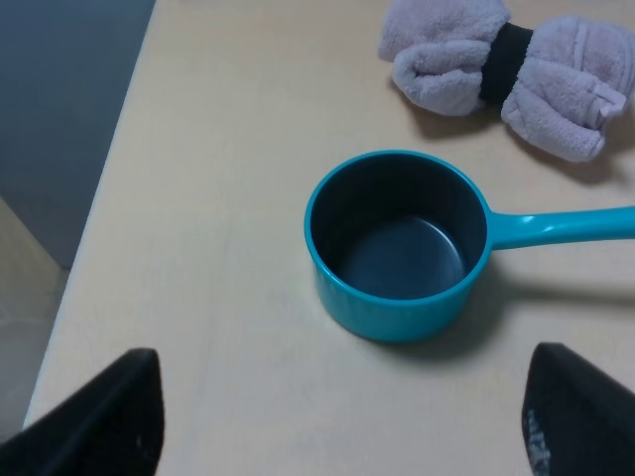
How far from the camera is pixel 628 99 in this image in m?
0.39

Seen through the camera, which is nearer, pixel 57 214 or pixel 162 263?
pixel 162 263

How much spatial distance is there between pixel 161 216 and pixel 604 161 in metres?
0.33

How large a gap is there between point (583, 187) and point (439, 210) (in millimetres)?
126

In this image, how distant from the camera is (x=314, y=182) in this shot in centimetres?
44.3

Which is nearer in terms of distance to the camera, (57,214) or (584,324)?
(584,324)

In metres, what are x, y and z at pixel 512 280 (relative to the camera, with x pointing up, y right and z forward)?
(-0.031, 0.128, 0.393)

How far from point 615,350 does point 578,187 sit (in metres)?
0.13

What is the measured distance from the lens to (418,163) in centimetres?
36.6

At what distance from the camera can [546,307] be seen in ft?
1.25

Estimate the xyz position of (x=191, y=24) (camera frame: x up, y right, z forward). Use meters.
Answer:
(0.192, -0.114, 0.563)

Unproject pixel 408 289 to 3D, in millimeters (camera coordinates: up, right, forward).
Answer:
(-36, 58, 377)

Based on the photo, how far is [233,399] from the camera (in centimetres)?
34.8

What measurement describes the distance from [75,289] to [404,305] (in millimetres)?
218

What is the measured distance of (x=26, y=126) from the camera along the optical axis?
2.930 feet

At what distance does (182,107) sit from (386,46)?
6.81 inches

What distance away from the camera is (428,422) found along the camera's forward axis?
33.7 cm

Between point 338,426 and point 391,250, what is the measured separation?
0.12 metres

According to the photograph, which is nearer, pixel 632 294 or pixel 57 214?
pixel 632 294

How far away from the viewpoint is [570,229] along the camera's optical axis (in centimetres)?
32.9

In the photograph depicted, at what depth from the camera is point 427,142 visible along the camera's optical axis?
0.47 m
